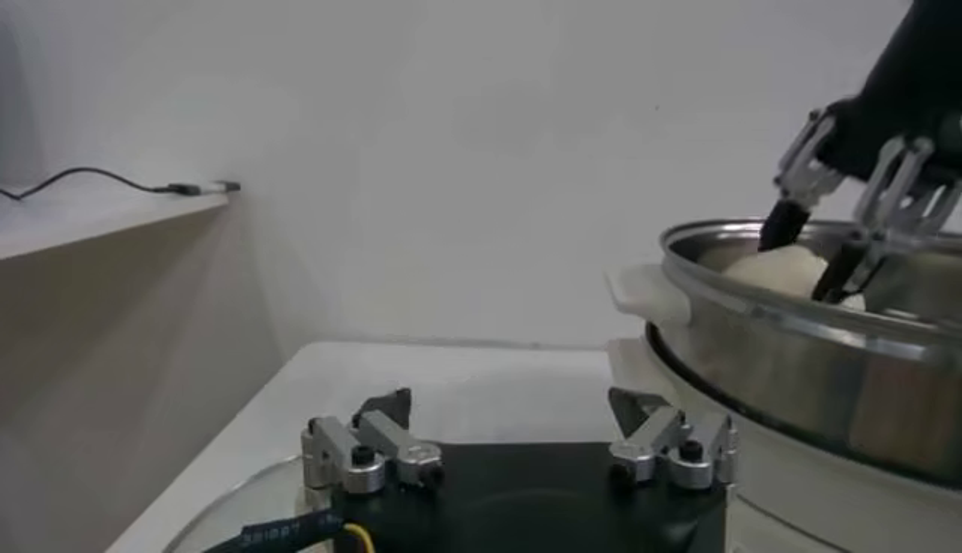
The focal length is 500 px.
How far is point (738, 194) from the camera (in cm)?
62.0
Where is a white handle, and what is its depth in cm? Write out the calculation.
Location: (647, 296)
Endpoints: (611, 295), (686, 295)
Span in the image = 686 − 611 = 75 px
Physical span ≈ 4.6 cm
Distance = focal length × physical span / span in the image = 500 × 4.6 / 75 = 30.7 cm
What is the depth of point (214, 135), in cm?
65.3
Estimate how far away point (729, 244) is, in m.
0.442
